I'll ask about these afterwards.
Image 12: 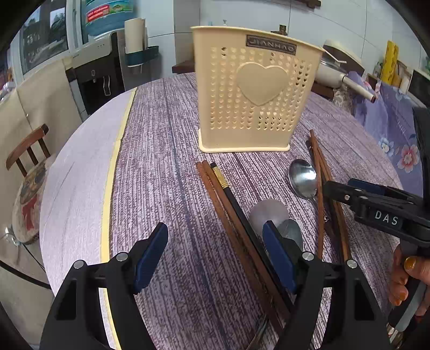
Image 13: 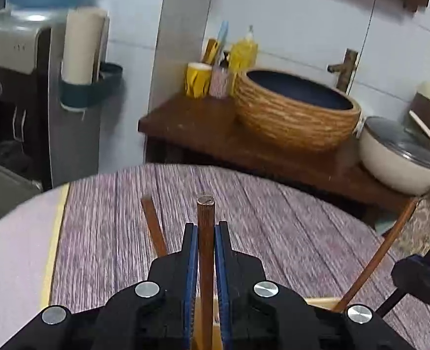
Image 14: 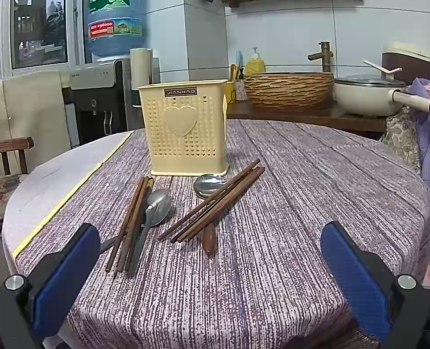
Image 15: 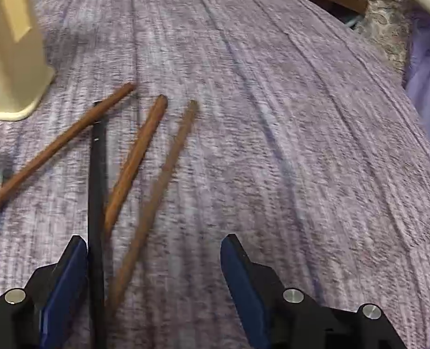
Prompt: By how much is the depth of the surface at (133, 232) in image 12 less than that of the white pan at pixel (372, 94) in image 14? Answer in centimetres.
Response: 61.8 cm.

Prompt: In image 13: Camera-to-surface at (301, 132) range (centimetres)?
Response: Approximately 72.2 cm.

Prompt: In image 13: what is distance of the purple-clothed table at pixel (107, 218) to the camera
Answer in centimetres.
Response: Approximately 45.1 cm.

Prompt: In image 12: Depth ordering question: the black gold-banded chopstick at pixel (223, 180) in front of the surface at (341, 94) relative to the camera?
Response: Yes.

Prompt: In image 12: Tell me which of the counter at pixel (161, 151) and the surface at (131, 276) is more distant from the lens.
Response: The counter at pixel (161, 151).

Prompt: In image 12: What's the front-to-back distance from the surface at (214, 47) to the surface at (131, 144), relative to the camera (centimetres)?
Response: Approximately 11.6 cm.

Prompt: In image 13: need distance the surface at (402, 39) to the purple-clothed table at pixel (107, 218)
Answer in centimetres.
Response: Approximately 110.7 cm.

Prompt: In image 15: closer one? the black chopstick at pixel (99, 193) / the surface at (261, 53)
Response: The black chopstick at pixel (99, 193).

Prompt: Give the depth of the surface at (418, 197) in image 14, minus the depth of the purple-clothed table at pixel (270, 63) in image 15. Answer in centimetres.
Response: 7.5 cm.

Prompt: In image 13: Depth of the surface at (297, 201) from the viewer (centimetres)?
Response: Approximately 59.9 cm.

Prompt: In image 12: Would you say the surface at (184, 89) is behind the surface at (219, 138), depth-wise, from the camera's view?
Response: Yes.

